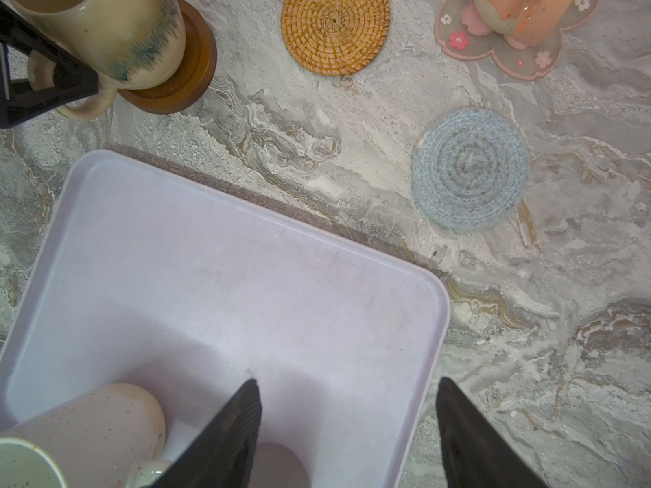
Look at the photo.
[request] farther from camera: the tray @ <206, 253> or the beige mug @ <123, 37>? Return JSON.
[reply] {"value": "tray"}
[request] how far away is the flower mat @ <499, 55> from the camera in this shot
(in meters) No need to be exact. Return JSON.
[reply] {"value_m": 0.25}
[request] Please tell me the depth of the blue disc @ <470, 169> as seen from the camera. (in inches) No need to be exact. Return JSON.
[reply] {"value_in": 10}
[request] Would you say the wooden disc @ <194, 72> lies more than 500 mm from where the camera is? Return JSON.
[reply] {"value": false}
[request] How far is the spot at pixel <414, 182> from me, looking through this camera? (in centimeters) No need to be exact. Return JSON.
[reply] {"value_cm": 25}
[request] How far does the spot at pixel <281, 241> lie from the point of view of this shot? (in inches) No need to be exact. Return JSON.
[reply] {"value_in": 10}
